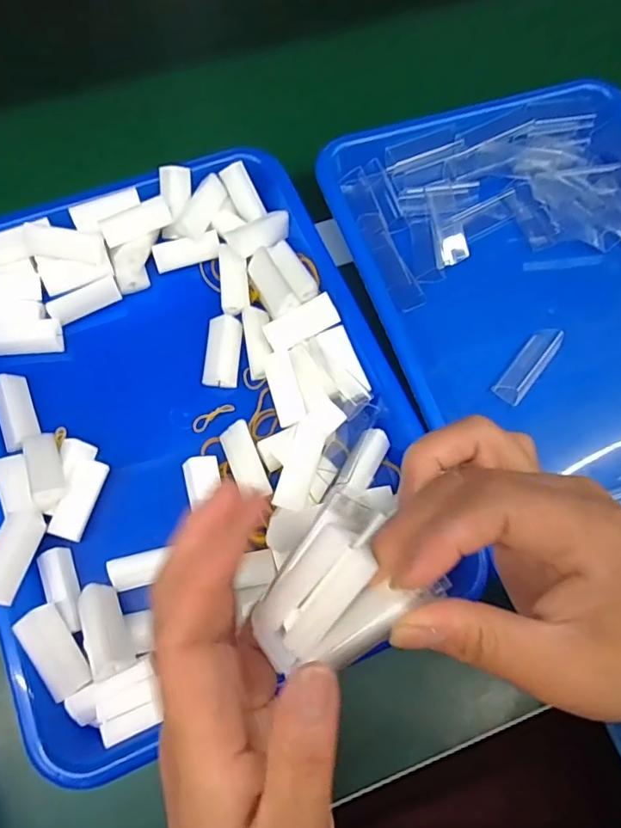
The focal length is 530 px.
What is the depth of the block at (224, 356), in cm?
34.4
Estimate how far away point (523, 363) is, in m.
0.339
